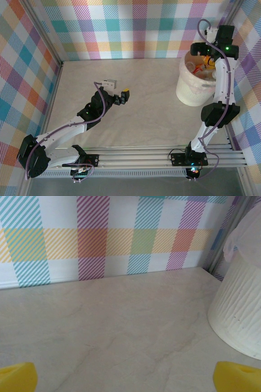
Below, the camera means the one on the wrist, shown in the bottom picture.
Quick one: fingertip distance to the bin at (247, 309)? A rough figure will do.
That's about 40cm.
